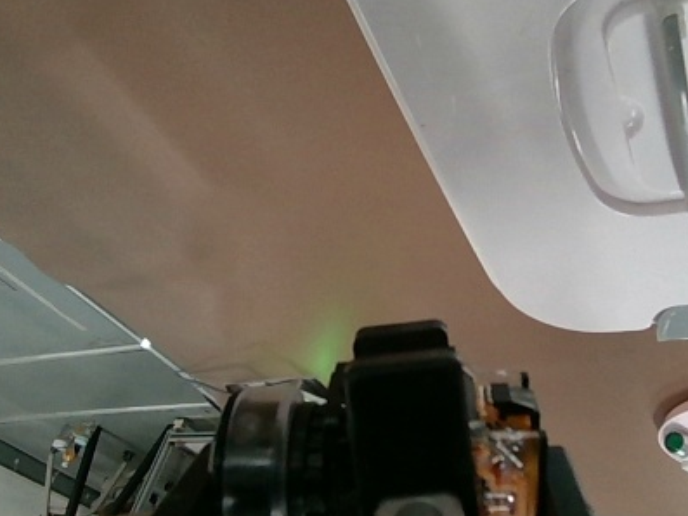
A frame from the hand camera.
measured depth of the point at (160, 134): 23.2 inches.
the point at (588, 234) or the point at (188, 499) farther away: The point at (588, 234).
the point at (487, 258) distance to camera: 14.4 inches.
the point at (160, 134) distance from the point at (487, 258): 13.4 inches.
the point at (198, 350) vs the point at (236, 101) farther: The point at (198, 350).
the point at (40, 44) distance from lens: 21.5 inches.
